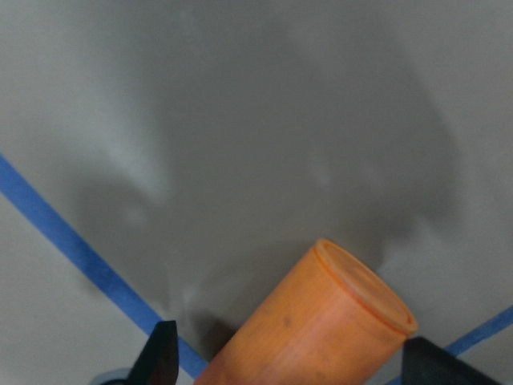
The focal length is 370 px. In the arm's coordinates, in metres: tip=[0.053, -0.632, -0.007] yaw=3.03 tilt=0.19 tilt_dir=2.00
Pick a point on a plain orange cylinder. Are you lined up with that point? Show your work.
Plain orange cylinder: pixel (332, 322)
Spot straight below the gripper: (286, 323)
Gap right in the picture: about 0.008 m
Gap up in the picture: about 0.028 m
Picture right, in the arm's axes = (cos(yaw), sin(yaw)) = (cos(3.03), sin(3.03)) = (-0.994, 0.111)
Picture up, in the arm's axes = (-sin(yaw), cos(yaw)) = (-0.111, -0.994)
Move = gap right * picture right + gap up * picture up = 0.008 * (-0.994, 0.111) + 0.028 * (-0.111, -0.994) = (-0.011, -0.027) m
Target = tip + move = (0.053, -0.632) + (-0.011, -0.027) = (0.042, -0.659) m
Length of the move = sqrt((-0.011)^2 + (-0.027)^2) = 0.029 m
Lined up (within 0.02 m)? 0.029 >= 0.02, so no
